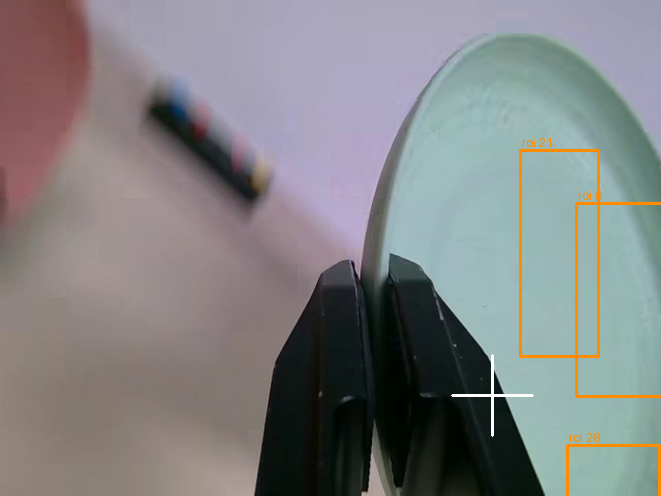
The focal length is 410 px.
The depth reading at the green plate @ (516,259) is 146 millimeters.
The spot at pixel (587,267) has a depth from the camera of 172 millimeters.
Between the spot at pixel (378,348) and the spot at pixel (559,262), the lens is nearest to the spot at pixel (378,348).
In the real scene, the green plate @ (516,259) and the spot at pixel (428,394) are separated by 102 millimeters, point to point.
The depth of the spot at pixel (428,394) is 60 millimeters.
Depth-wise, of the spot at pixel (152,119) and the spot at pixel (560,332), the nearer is the spot at pixel (560,332).
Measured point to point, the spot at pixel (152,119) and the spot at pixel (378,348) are 477 millimeters apart.
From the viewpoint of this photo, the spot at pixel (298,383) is 64 millimeters away.
